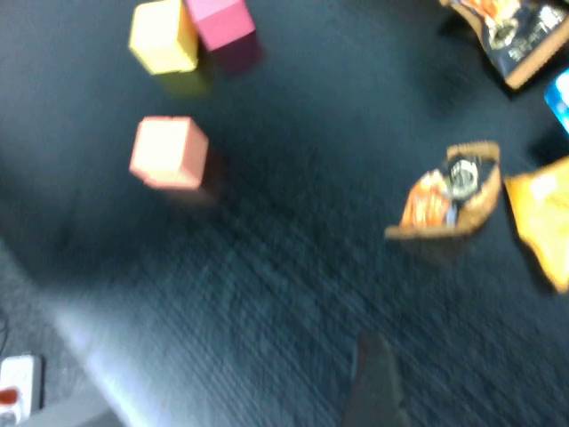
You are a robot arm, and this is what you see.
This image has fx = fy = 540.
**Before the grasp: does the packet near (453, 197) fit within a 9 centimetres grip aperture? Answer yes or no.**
yes

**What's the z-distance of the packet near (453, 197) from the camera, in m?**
0.32 metres

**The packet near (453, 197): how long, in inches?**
3 inches

